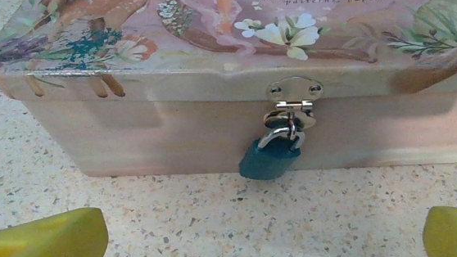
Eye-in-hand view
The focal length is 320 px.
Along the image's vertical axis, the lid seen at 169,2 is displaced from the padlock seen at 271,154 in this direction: up.
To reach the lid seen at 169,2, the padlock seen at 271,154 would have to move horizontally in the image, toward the left.
